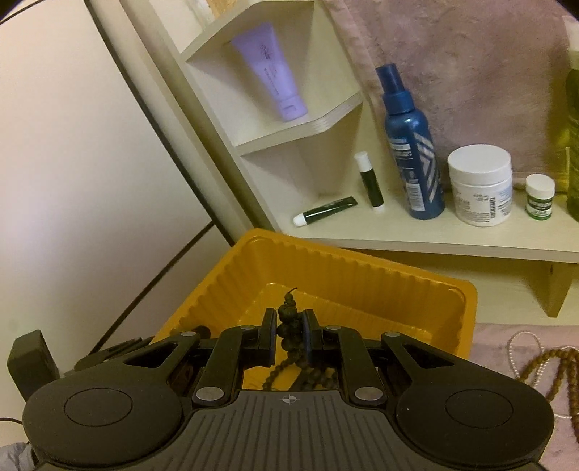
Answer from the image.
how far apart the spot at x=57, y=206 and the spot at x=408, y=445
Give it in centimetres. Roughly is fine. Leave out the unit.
48
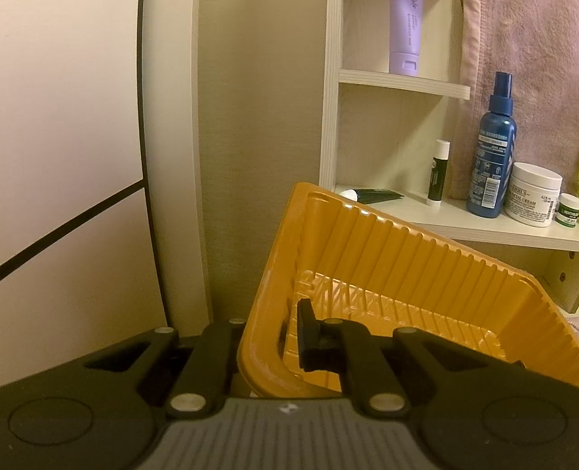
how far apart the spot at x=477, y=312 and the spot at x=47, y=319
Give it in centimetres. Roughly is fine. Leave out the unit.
40
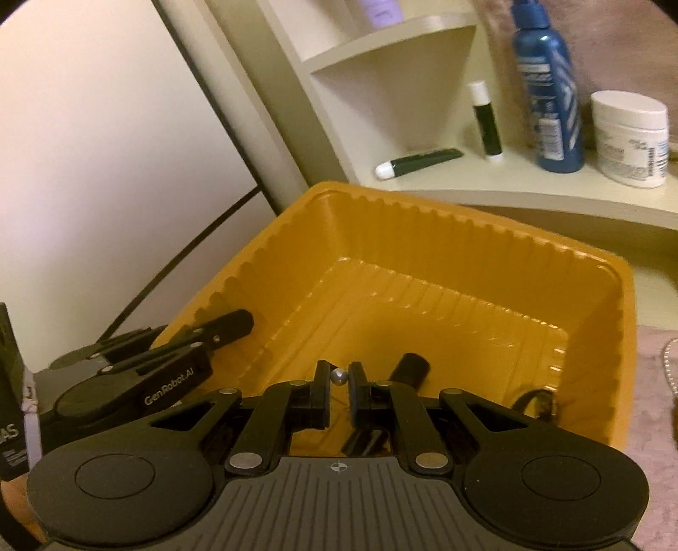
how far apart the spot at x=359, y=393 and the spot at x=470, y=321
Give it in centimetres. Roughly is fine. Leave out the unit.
16
